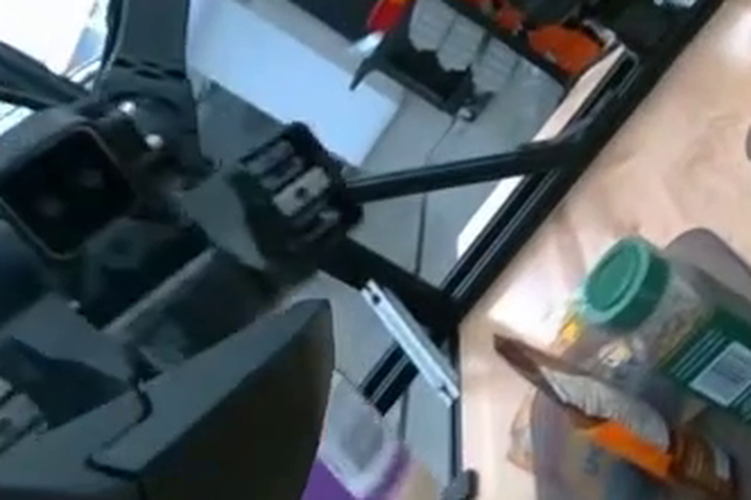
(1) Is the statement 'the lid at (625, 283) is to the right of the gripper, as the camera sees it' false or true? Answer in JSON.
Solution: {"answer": "true"}
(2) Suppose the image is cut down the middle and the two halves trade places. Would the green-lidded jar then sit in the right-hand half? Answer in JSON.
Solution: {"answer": "no"}
